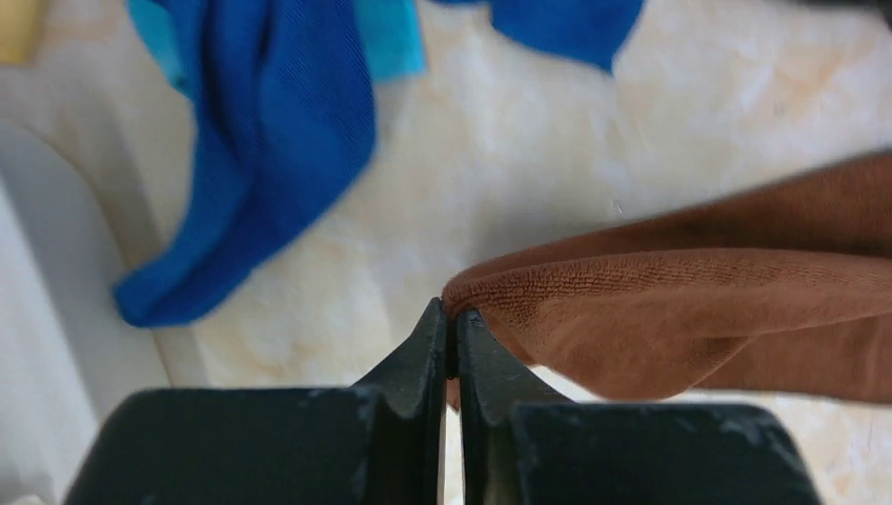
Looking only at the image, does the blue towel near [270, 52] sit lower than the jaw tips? no
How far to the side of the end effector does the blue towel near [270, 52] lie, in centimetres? left: 7 centimetres
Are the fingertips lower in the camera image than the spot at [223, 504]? no
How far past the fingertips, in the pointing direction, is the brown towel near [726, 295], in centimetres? 5 centimetres
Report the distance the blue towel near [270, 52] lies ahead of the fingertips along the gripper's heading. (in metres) 0.08 metres
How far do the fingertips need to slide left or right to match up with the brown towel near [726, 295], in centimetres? right: 13 centimetres
